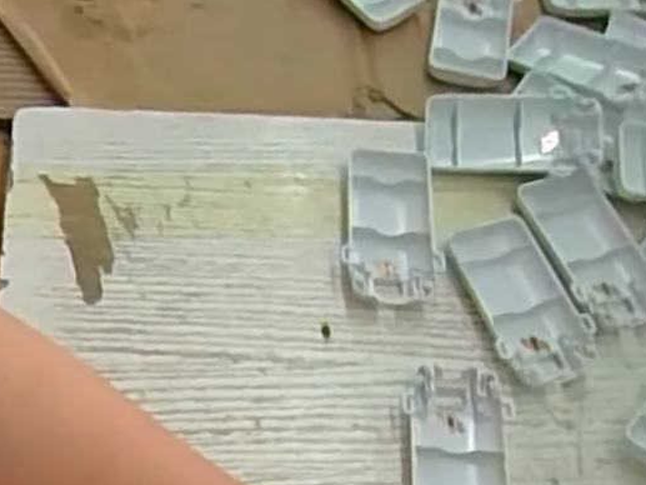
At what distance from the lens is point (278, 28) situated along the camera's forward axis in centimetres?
59.6

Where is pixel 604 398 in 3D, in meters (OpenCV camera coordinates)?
(0.138, 0.077, 0.479)

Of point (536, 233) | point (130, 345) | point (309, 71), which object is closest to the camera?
point (130, 345)

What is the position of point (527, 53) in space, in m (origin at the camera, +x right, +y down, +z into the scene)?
(0.119, -0.110, 0.586)

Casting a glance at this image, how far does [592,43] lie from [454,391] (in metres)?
0.25

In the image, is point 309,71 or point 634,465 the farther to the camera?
point 309,71

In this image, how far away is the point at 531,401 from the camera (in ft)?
1.55

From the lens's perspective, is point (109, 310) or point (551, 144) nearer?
point (109, 310)

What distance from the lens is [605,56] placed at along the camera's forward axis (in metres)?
0.59

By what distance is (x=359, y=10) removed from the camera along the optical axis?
0.59m

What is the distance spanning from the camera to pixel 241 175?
0.53m

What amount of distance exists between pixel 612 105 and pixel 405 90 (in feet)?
0.38

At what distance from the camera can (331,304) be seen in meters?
0.49

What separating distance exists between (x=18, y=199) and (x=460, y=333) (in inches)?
9.47

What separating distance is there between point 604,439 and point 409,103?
222 mm

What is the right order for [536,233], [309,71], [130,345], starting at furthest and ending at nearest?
1. [309,71]
2. [536,233]
3. [130,345]

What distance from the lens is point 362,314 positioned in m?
0.49

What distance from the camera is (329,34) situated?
1.958 ft

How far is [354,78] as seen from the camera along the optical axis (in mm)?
577

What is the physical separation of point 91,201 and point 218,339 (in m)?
0.11

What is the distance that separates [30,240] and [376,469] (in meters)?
0.21

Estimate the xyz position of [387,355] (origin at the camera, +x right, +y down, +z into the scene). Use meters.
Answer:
(0.032, 0.057, 0.478)

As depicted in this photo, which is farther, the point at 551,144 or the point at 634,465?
the point at 551,144
